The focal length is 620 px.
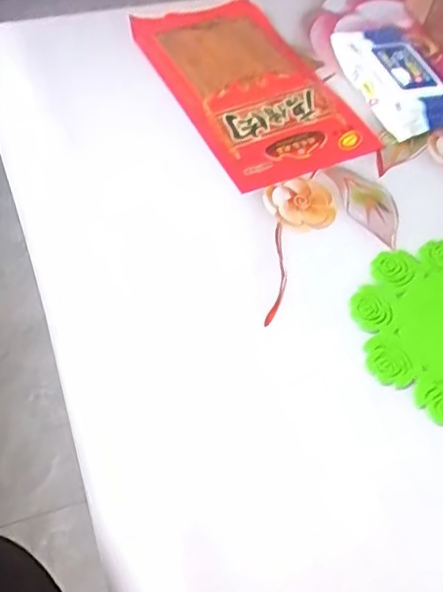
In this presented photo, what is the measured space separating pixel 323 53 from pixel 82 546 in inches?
26.66

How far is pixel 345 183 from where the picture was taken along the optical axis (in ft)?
2.02

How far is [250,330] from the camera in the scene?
512mm

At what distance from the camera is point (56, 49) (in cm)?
89.7

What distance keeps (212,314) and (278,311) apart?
0.181 feet

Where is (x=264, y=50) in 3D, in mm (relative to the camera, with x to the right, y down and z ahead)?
(49, -283, 723)

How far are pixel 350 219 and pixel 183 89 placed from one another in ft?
0.73

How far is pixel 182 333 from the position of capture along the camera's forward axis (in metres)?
0.52

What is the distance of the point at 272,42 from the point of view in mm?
743

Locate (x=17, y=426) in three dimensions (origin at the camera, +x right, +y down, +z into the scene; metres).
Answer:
(-0.287, 0.183, 0.867)

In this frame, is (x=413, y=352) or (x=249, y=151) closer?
(x=413, y=352)

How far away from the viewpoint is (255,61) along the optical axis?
0.71 m

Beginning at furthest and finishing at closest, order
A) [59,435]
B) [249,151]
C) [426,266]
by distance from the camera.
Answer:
1. [59,435]
2. [249,151]
3. [426,266]

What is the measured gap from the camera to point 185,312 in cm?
52.5

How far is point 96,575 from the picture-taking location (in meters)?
0.78

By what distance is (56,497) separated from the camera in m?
0.82

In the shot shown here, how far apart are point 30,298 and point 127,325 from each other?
19.66 inches

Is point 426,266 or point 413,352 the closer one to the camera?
point 413,352

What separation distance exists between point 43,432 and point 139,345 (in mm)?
423

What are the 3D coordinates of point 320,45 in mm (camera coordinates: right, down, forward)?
(120, -305, 763)

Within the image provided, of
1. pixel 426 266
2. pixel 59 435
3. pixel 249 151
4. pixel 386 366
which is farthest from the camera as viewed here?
pixel 59 435

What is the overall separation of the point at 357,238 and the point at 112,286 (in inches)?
8.86

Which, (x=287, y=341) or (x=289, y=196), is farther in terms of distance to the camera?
(x=289, y=196)
